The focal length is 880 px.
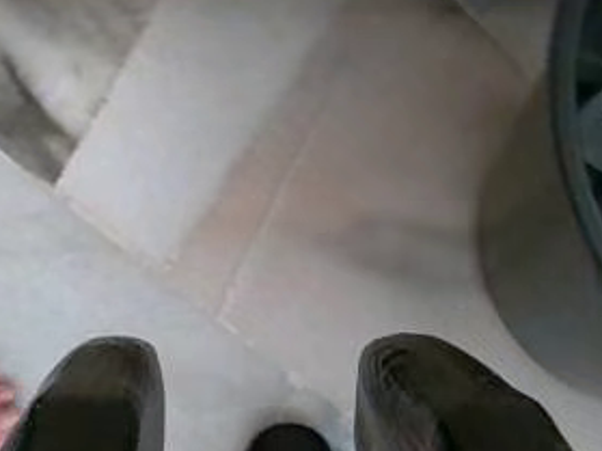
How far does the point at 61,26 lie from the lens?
68.2 cm

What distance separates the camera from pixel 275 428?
605 millimetres

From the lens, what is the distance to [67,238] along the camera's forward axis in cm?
64.7

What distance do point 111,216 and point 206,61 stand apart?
0.456 feet

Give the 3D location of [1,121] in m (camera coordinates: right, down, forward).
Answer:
(-0.233, -0.081, 0.666)

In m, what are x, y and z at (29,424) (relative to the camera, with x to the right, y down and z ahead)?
(-0.023, 0.017, 0.071)

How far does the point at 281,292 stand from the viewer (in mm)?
638

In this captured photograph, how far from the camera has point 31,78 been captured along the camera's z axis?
67.3cm

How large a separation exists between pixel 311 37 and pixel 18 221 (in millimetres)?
262

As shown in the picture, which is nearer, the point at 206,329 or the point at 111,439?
the point at 111,439

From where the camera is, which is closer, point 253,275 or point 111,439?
point 111,439

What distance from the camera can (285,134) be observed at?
0.663 metres

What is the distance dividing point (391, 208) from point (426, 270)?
52 millimetres

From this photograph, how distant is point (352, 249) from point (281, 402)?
12.2 cm

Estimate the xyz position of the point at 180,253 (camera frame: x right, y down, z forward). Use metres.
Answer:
(-0.090, 0.021, 0.644)

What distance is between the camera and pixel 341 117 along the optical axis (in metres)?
0.666

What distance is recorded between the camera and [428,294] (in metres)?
0.637

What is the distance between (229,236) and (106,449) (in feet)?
1.906

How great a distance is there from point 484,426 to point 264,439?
547 mm

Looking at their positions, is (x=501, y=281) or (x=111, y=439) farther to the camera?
(x=501, y=281)

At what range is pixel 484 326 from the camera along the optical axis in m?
0.630
